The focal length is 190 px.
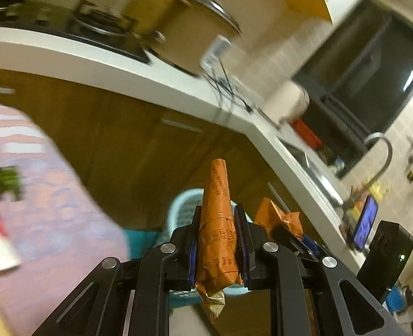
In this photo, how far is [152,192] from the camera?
0.690 meters

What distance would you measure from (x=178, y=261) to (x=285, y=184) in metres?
0.515

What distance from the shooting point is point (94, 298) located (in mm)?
52

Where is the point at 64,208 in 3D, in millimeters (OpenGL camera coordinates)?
(-178, -50, -189)

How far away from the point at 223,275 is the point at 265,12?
1244 millimetres

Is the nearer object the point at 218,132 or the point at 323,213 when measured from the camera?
the point at 323,213

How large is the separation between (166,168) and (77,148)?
298 mm

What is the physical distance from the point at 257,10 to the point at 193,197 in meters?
1.055

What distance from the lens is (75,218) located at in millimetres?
191

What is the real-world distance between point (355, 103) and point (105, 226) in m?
1.306

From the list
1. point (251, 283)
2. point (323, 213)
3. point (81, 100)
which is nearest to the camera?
point (251, 283)

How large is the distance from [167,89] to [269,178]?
15.64 inches

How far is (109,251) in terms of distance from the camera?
196mm

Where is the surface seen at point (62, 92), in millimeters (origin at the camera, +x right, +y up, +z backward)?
(-277, 138, -267)

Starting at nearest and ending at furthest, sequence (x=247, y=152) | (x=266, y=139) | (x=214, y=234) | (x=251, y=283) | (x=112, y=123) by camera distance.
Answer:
1. (x=251, y=283)
2. (x=214, y=234)
3. (x=112, y=123)
4. (x=266, y=139)
5. (x=247, y=152)

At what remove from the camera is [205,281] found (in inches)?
2.90

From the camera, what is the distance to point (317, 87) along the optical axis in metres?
0.999

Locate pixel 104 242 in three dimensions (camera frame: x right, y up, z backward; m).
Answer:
(-0.127, -0.092, -0.200)

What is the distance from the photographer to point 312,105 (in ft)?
3.346

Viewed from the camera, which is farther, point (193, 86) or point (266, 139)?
point (266, 139)

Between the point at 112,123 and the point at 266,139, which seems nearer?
the point at 112,123

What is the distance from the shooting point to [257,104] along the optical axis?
996 mm

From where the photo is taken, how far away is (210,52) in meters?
0.505
